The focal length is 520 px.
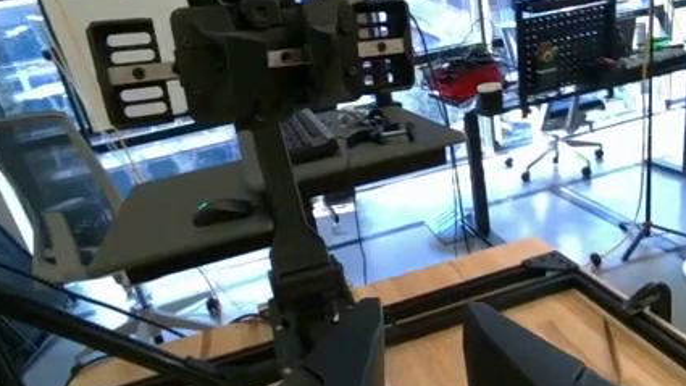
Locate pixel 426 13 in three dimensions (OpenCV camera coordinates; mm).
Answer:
(564, -1187, 3525)

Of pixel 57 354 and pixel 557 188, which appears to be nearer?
pixel 57 354

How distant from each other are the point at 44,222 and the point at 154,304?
2.440 feet

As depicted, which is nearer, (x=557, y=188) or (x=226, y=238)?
(x=226, y=238)

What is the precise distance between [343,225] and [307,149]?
2.25 metres

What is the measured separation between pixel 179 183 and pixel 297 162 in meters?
0.48

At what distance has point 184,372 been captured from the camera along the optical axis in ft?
2.07

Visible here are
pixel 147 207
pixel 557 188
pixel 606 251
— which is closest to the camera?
pixel 147 207

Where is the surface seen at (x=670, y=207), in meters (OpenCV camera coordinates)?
(1.785, 0.075, 2.697)

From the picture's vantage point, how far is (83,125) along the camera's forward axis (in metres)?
3.01

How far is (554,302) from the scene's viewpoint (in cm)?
69.0

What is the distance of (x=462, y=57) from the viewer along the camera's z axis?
276.5 centimetres

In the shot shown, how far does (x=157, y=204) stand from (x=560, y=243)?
204.0cm

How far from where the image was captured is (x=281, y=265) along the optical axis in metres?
0.63

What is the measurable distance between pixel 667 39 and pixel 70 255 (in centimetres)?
306.6

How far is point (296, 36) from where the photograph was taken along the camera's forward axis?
1.050 feet

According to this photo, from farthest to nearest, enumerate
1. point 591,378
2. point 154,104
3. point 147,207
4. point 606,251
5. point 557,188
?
point 557,188 > point 606,251 > point 147,207 > point 154,104 > point 591,378

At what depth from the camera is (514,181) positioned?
11.495ft

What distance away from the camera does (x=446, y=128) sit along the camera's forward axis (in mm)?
1159

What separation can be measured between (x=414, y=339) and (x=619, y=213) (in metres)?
2.50

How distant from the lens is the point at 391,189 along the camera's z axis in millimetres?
3783

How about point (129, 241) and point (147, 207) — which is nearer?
point (129, 241)

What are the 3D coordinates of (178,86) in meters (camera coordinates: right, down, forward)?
(-0.094, -0.060, 0.313)
